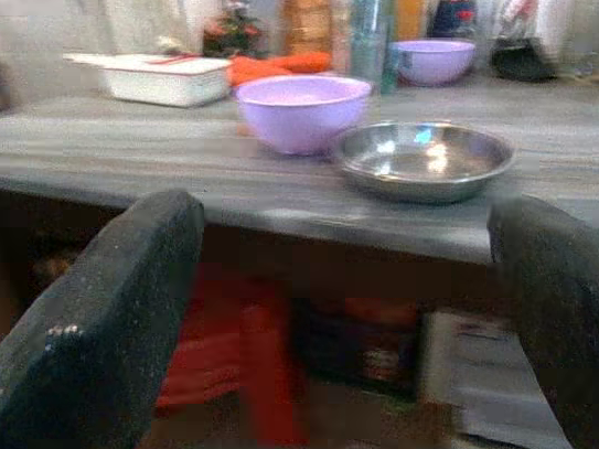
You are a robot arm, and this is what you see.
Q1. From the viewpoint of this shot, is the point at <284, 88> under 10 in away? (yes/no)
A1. no

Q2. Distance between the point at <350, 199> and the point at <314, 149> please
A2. The distance is about 3.7 in.

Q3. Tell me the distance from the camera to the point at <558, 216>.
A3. Depth: 3.3 in.

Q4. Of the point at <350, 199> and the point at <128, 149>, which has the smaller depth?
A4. The point at <350, 199>.

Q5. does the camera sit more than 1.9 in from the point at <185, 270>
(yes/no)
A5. yes

